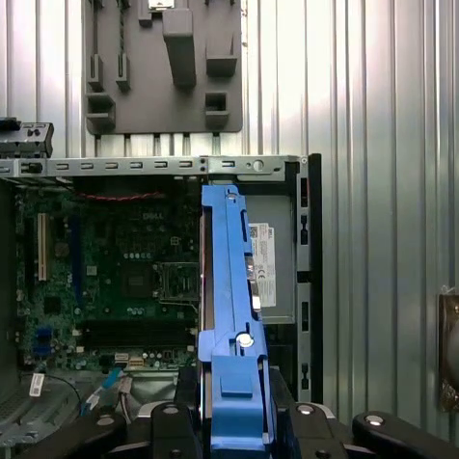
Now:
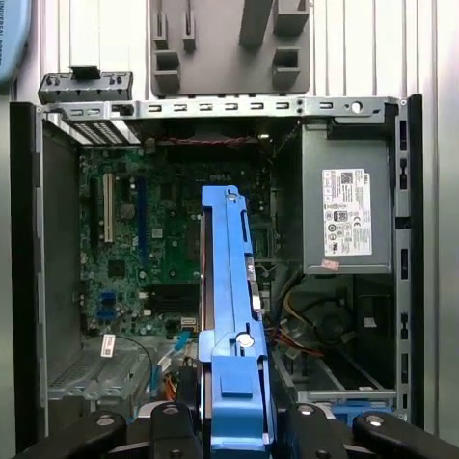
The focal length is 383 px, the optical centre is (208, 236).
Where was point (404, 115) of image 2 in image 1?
[305, 172]
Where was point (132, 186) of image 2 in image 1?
[66, 225]
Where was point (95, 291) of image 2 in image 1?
[32, 327]
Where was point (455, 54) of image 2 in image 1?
[384, 95]
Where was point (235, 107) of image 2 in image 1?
[140, 165]
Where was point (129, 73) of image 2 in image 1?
[49, 124]
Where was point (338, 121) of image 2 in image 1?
[240, 178]
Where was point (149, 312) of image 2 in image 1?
[82, 349]
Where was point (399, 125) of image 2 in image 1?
[300, 183]
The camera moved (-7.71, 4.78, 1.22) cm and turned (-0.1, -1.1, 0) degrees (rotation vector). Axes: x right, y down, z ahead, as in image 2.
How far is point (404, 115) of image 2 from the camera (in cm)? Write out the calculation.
Match in image 1: (305, 172)
Lens distortion: small
Without the rotation = (305, 172) rotated by (0.1, 1.1, 0) degrees = (313, 171)
Disparity in x = 313 - 404 = -91 px
Pixels from centre = 313 - 208 = 105 px
Depth = (focal length · move right - pixels from centre · move ahead) / disparity = (383 · (-7.71) - 105 · 1.22) / (-91) = (-2952.93 - 128.1) / (-91) = -3081.03 / (-91) = 33.9 cm
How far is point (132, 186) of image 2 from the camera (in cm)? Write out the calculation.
Match in image 1: (66, 225)
Lens distortion: small
Without the rotation = (66, 225) rotated by (0.1, 1.1, 0) degrees = (74, 224)
Disparity in x = 74 - 132 = -58 px
Pixels from centre = 74 - 208 = -134 px
Depth = (focal length · move right - pixels from centre · move ahead) / disparity = (383 · (-7.71) - (-134) · 1.22) / (-58) = (-2952.93 - (-163.48)) / (-58) = -2789.45 / (-58) = 48.1 cm
